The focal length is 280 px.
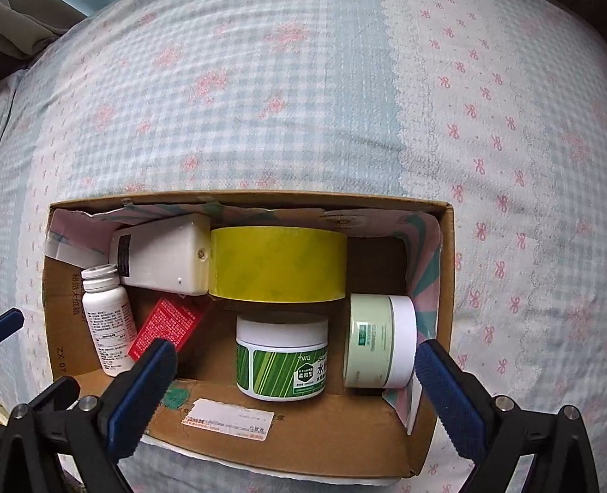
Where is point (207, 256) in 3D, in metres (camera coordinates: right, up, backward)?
(-0.066, -0.006, -0.187)

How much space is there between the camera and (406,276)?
0.21m

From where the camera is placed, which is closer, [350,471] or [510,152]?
[350,471]

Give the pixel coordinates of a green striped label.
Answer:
(282, 359)

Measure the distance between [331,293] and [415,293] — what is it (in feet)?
0.19

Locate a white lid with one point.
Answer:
(403,341)

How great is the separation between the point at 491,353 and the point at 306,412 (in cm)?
17.8

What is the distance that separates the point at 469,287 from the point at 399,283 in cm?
6.8

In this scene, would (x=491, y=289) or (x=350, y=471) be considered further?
(x=491, y=289)

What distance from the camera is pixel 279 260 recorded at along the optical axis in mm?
165

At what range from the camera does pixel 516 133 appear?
0.20 metres

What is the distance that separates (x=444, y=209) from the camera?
0.14 m

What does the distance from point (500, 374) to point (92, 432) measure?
0.998ft

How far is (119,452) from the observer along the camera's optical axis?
50 mm

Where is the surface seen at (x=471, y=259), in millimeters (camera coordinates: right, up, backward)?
(147, -10, -214)

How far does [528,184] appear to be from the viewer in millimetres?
200

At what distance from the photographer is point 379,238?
0.22 m

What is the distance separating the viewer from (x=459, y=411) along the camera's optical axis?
6.9 cm
